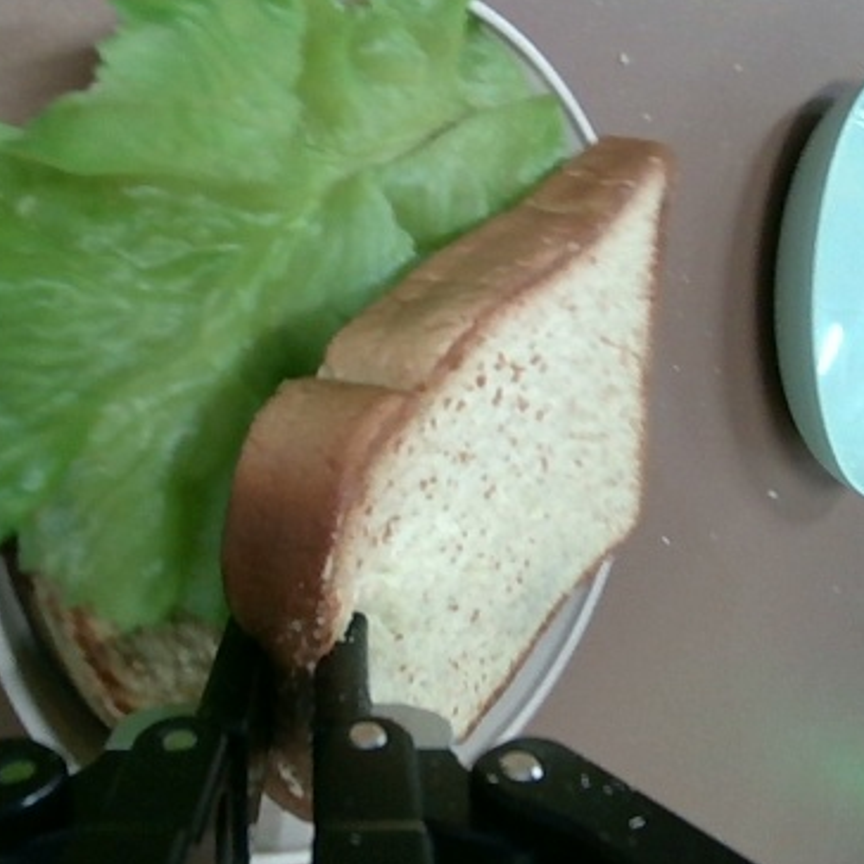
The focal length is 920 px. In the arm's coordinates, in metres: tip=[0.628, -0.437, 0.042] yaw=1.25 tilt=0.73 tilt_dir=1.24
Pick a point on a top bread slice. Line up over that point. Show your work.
Top bread slice: pixel (473, 426)
Going straight down, the gripper lands at: (154, 588)
Offset right in the picture ≈ 0.029 m
Offset up in the picture ≈ 0.041 m
Picture right, in the arm's axes = (cos(yaw), sin(yaw)) = (cos(1.25), sin(1.25)) = (0.315, 0.949)
Picture up, in the arm's axes = (-sin(yaw), cos(yaw)) = (-0.949, 0.315)
Move = offset right × picture right + offset up × picture up = 0.029 × (0.315, 0.949) + 0.041 × (-0.949, 0.315) = (-0.030, 0.040) m
New position = tip + move = (0.628, -0.437) + (-0.030, 0.040) = (0.598, -0.397) m
Length of the move = √((-0.030)² + 0.040²) = 0.050 m
Lined up before moving (within 0.02 m)? 0.050 ≥ 0.02, so no
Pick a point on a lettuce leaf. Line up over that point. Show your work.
Lettuce leaf: pixel (141, 271)
Going straight down, the gripper lands at: (154, 588)
Offset right in the picture ≈ -0.024 m
Offset up in the picture ≈ 0.071 m
Picture right, in the arm's axes = (cos(yaw), sin(yaw)) = (cos(1.25), sin(1.25)) = (0.315, 0.949)
Picture up, in the arm's axes = (-sin(yaw), cos(yaw)) = (-0.949, 0.315)
Move = offset right × picture right + offset up × picture up = -0.024 × (0.315, 0.949) + 0.071 × (-0.949, 0.315) = (-0.075, 0.000) m
New position = tip + move = (0.628, -0.437) + (-0.075, 0.000) = (0.553, -0.437) m
Length of the move = √((-0.075)² + 0.000²) = 0.075 m
Lined up before moving (within 0.02 m)? 0.075 ≥ 0.02, so no
